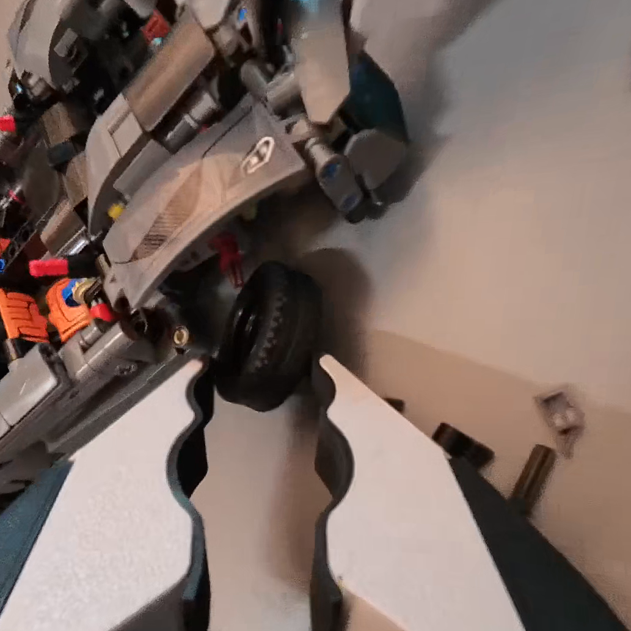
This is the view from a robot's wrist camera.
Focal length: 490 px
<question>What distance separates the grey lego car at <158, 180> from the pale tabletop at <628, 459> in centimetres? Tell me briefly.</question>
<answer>Best guess: 13.1 centimetres.</answer>
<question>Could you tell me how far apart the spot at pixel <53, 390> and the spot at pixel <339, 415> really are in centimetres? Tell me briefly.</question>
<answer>Just about 8.9 centimetres.</answer>
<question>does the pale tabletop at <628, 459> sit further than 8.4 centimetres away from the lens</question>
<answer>Yes</answer>
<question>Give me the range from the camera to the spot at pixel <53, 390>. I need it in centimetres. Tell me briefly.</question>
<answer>Looks like 13.7 centimetres.</answer>
